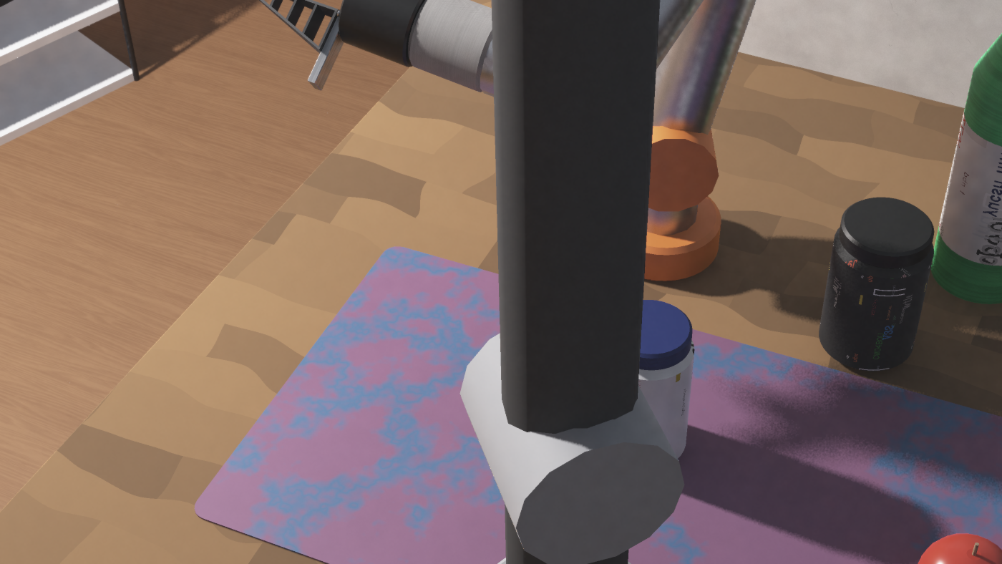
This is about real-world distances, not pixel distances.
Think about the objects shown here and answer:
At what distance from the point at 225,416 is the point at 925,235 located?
1.702 ft

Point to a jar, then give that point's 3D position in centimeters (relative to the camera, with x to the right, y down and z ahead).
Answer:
(877, 283), at (26.5, 0.1, 112.3)

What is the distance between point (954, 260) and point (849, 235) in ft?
0.493

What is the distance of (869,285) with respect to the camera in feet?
3.697

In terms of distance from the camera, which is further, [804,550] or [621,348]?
[804,550]

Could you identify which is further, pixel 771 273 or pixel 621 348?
pixel 771 273

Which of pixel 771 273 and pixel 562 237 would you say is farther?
pixel 771 273

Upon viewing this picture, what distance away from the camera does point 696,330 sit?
4.007 ft

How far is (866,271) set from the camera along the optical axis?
112.2cm

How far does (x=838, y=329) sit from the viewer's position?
1.170 meters

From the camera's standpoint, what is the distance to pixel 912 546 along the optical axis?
3.490 ft

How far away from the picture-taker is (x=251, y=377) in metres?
1.193

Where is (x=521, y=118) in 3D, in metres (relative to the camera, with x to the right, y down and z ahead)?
(0.009, -0.071, 0.695)

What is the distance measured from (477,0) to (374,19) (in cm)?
52.5

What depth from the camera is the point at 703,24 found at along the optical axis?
3.691 ft

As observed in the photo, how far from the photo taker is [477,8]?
3.487ft

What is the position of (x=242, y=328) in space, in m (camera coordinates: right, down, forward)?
(-0.200, 0.036, 1.232)

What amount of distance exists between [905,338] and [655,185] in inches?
8.54
